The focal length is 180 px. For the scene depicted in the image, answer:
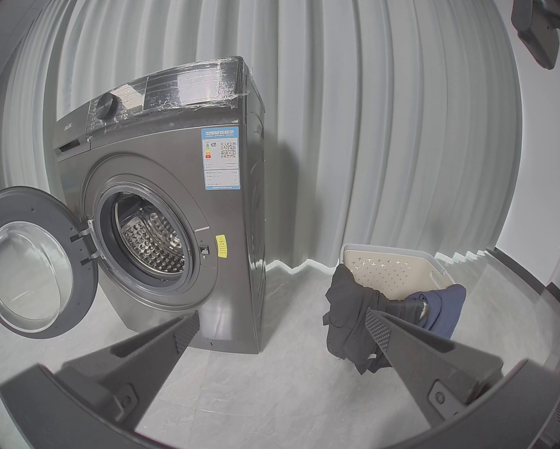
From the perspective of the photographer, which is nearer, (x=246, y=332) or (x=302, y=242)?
(x=246, y=332)

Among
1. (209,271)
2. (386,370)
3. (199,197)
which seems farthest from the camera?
(386,370)

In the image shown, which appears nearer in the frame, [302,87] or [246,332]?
[246,332]

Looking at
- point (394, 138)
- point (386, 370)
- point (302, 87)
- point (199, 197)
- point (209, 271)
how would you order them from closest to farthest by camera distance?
point (199, 197) → point (209, 271) → point (386, 370) → point (302, 87) → point (394, 138)

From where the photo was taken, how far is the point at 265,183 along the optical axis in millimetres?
819

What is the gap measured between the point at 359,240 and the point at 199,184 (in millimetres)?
937

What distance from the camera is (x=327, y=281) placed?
0.973 metres

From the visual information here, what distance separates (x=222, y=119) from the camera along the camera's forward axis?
26.6cm

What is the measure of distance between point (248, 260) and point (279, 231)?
0.597 m

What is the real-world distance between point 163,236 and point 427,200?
142.9 centimetres

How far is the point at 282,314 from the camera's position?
758mm

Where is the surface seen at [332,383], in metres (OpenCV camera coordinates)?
(0.179, 0.541, 0.464)

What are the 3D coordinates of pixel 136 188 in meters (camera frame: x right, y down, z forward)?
(-0.312, -0.078, 0.317)

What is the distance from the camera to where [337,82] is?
67.3 centimetres

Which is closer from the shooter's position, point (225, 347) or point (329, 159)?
point (225, 347)

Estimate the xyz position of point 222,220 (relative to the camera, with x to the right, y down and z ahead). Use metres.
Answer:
(-0.114, -0.008, 0.343)

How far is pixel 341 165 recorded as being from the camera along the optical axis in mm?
813

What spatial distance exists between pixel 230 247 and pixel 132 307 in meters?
0.500

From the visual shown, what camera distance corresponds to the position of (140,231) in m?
0.612

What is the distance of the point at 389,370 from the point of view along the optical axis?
1.550ft

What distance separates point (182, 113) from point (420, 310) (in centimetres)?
73.3

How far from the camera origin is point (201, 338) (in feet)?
1.694

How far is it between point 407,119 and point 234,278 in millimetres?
1084
